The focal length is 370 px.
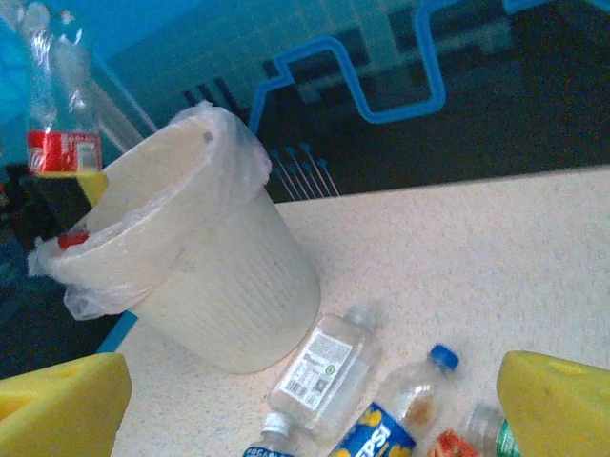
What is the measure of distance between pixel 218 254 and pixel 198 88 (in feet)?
1.361

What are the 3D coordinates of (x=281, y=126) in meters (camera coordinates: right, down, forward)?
(-0.045, -0.193, 0.677)

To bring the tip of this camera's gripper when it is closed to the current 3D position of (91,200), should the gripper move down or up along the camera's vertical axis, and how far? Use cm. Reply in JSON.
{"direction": "up", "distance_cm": 6.8}

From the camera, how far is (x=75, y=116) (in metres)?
0.377

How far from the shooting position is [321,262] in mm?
643

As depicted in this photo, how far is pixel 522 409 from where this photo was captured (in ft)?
0.275

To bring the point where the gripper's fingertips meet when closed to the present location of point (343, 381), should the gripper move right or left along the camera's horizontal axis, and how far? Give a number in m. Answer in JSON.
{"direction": "right", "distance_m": 0.041}

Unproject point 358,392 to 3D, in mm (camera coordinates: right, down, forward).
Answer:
(62, 191, 441)

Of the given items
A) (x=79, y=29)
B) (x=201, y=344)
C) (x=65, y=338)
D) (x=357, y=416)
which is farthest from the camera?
(x=65, y=338)

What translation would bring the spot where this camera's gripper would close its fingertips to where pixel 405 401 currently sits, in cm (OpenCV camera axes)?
(9.8, 13.5, 27.8)

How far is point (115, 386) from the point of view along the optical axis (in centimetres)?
8.7

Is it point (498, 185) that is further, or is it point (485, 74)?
point (498, 185)

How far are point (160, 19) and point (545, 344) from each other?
713mm

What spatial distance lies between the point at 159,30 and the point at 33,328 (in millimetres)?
587

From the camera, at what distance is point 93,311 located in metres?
0.420

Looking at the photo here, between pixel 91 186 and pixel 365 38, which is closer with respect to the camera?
pixel 91 186

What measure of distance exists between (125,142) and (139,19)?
0.954ft

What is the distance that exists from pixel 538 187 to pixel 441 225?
0.147 metres

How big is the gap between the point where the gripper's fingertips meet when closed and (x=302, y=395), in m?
0.366

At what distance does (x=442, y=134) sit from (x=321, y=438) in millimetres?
454

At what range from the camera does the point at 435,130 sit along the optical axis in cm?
57.1

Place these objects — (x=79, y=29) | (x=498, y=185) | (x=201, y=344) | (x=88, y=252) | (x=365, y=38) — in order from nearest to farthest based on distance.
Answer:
(x=88, y=252) < (x=79, y=29) < (x=201, y=344) < (x=365, y=38) < (x=498, y=185)

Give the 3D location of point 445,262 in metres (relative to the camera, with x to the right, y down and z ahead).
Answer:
(0.197, 0.042, 0.527)

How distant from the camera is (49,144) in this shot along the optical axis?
36.6 cm

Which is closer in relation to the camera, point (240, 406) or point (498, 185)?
point (240, 406)

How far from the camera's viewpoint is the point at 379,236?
0.623m

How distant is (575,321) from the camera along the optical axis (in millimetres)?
398
